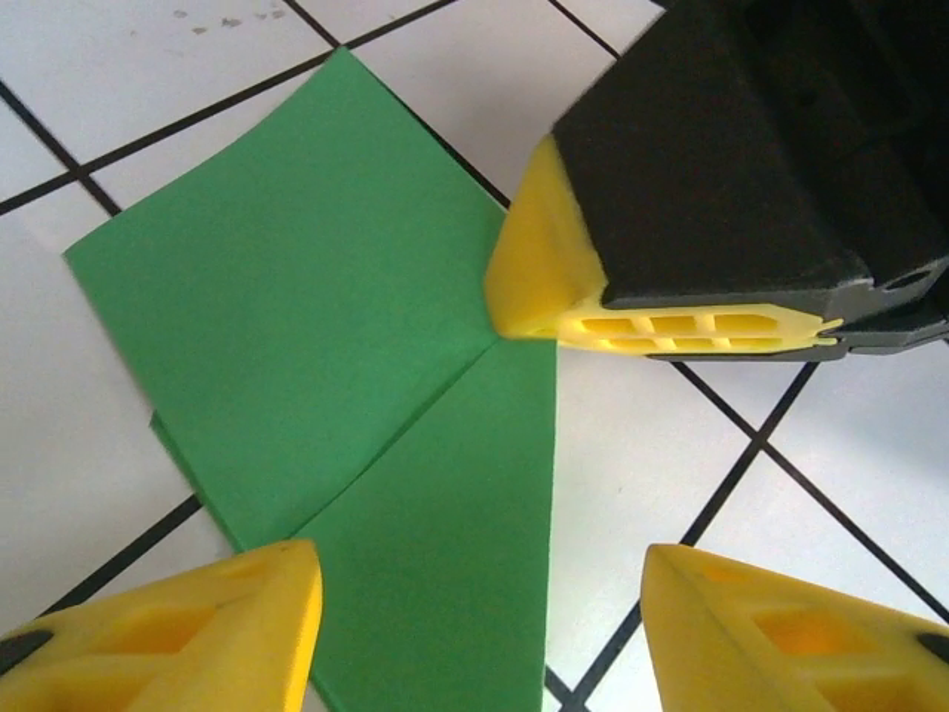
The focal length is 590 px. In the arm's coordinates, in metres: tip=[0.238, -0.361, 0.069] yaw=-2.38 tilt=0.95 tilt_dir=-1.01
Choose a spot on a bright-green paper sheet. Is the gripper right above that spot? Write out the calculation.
Bright-green paper sheet: at (288, 297)
Spot straight below the gripper: (417, 600)
Error right in the picture ~ -0.041 m
Error up in the picture ~ 0.080 m
Picture right, in the arm's axes = (cos(yaw), sin(yaw)) = (cos(-2.38), sin(-2.38)) = (-0.724, -0.690)
Picture up, in the arm's axes = (-sin(yaw), cos(yaw)) = (0.690, -0.724)
Move = error right * picture right + error up * picture up = -0.041 * (-0.724, -0.690) + 0.080 * (0.690, -0.724) = (0.085, -0.030) m
Goal = tip + move = (0.238, -0.361) + (0.085, -0.030) = (0.323, -0.391) m
Distance to move = sqrt(0.085**2 + (-0.030)**2) = 0.090 m
Lined up (within 0.02 m)? 0.090 >= 0.02, so no
